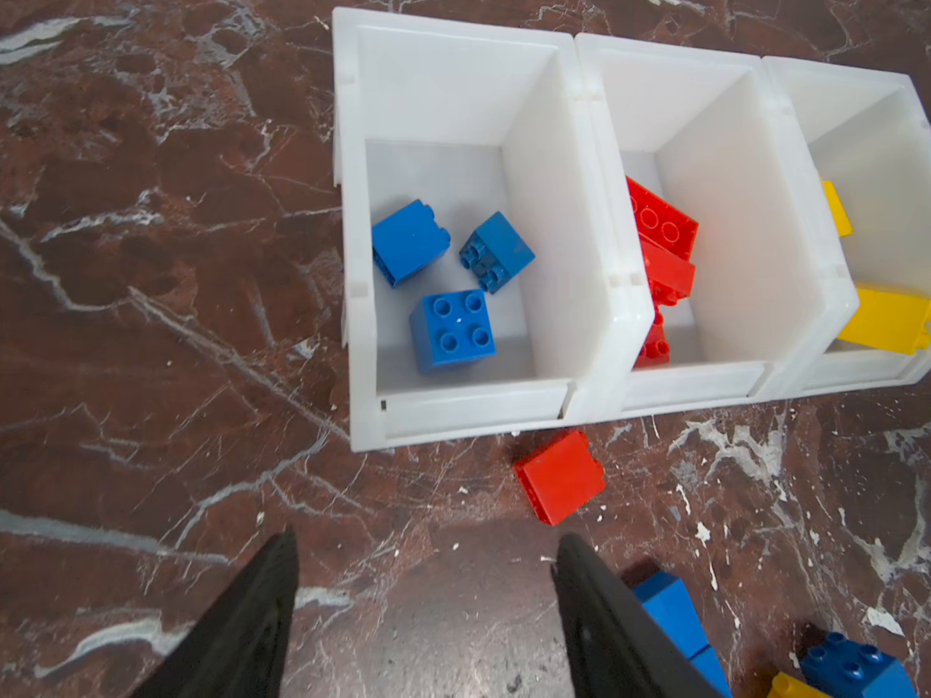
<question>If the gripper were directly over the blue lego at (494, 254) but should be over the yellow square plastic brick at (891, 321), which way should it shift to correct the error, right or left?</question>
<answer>Right</answer>
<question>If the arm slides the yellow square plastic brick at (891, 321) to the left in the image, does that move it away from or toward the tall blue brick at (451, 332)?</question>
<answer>Toward</answer>
